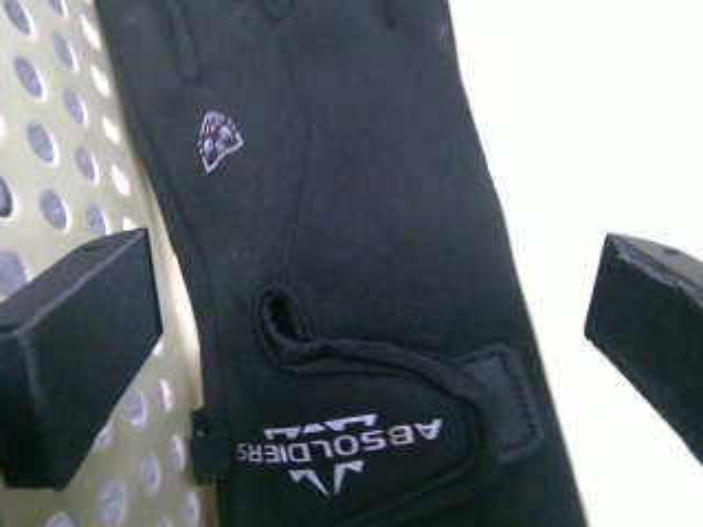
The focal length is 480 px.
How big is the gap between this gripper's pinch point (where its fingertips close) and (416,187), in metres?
0.021

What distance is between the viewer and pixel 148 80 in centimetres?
12.7

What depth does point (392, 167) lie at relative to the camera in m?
0.113

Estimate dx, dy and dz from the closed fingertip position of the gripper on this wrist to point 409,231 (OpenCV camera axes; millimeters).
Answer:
(6, -9, -1)

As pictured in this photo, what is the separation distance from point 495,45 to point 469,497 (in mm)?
127

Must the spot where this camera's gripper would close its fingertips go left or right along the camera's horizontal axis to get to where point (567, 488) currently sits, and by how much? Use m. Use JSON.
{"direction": "right", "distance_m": 0.042}

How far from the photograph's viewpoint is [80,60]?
4.86 inches

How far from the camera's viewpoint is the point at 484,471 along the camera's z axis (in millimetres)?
103

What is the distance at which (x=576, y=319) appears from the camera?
0.460 feet

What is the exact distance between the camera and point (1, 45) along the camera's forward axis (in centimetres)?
9.4

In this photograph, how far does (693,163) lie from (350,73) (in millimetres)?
109

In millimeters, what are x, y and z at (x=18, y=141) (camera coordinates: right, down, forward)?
(-65, -24, 92)

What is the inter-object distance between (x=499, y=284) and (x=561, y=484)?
47mm

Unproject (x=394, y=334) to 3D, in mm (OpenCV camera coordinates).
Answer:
(9, 16, 105)

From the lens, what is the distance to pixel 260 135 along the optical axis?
11.6 centimetres

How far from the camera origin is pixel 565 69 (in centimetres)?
14.7

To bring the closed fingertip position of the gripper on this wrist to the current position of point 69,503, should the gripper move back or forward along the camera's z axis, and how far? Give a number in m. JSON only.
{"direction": "back", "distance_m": 0.041}

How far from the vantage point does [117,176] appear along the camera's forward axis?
12.8cm

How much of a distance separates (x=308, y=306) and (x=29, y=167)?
0.208 ft

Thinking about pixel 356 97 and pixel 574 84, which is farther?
pixel 574 84

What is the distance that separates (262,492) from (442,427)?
0.146ft

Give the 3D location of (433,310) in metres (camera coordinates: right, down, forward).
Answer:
(0.018, 0.011, 0.107)

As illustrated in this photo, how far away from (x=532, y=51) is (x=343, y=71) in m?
0.067

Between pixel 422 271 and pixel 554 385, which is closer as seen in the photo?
pixel 422 271
